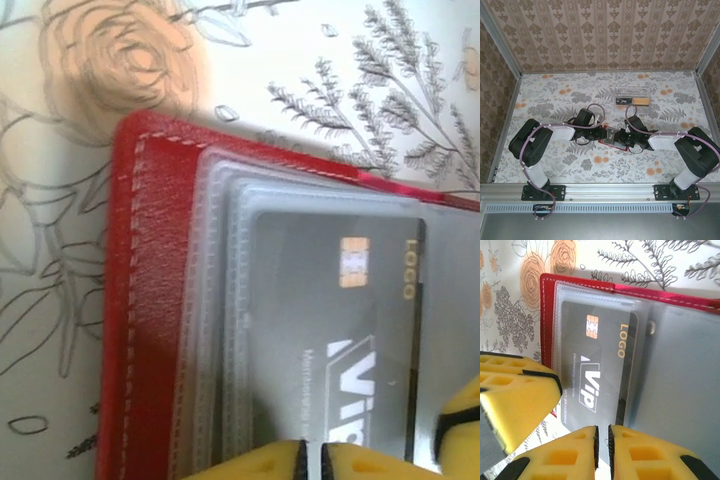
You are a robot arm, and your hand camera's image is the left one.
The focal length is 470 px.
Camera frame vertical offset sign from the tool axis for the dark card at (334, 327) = Up
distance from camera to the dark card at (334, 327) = 4.1 inches
